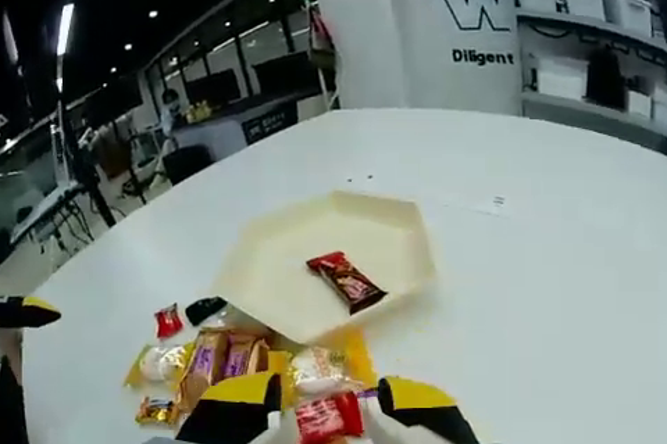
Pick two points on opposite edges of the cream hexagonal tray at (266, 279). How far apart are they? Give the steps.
True size ≈ 19.8 cm
Edge pixels: (229, 301), (424, 229)
Apparent size = √((424 - 229)² + (301 - 229)²) = 208 px
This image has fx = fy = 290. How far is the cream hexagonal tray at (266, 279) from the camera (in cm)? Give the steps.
Depth = focal length · true size / apparent size = 290 · 19.8 / 208 = 27.6 cm
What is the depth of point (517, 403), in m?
0.14
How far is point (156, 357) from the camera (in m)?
0.22
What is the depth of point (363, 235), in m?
0.32
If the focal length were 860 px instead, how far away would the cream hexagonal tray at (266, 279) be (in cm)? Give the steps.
Depth = focal length · true size / apparent size = 860 · 19.8 / 208 = 81.9 cm
